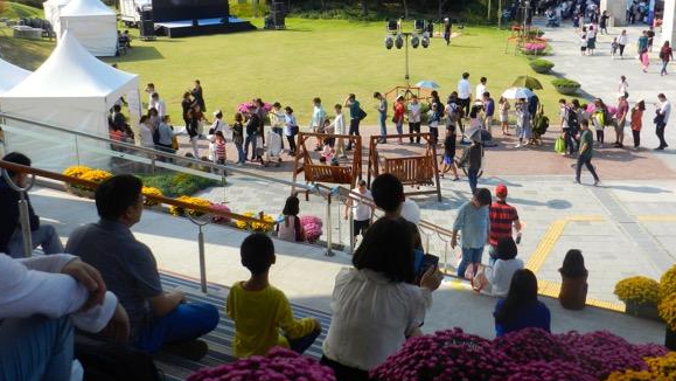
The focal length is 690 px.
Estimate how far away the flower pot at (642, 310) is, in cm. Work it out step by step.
Endpoints: (625, 308), (658, 312)
True size: about 34.1 cm
Apparent size = sqrt((658 - 625)^2 + (312 - 308)^2) = 33 px
Depth = focal length * true size / apparent size = 690 * 34.1 / 33 = 713.0 cm
